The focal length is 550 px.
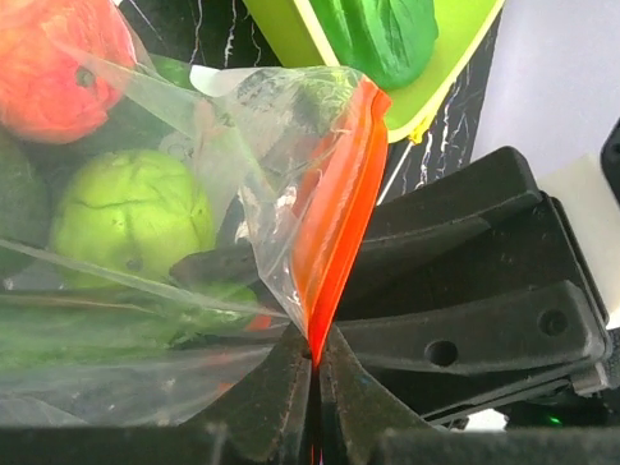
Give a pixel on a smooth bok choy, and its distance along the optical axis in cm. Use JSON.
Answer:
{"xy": [371, 7], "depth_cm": 37.0}

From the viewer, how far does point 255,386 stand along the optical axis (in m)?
0.095

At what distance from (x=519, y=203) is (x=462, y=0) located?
341 millimetres

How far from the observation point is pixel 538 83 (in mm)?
685

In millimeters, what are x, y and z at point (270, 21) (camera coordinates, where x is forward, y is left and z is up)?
(342, 24, 127)

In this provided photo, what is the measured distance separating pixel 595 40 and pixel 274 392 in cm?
68.6

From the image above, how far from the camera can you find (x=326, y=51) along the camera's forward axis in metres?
0.317

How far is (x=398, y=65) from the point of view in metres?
0.406

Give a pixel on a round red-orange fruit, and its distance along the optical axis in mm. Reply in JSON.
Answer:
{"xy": [26, 37], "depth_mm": 215}

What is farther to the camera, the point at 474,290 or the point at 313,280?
the point at 474,290

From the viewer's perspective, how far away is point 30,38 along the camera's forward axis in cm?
21.5

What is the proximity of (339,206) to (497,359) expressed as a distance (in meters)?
0.070

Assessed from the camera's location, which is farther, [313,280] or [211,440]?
[313,280]

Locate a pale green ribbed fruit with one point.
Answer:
[134, 210]

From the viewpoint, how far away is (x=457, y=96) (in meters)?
0.620

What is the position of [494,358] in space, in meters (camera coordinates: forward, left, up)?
(0.158, -0.054, -0.037)

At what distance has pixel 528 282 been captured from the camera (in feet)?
0.579

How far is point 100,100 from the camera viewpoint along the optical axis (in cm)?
21.5

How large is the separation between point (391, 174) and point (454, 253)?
371mm
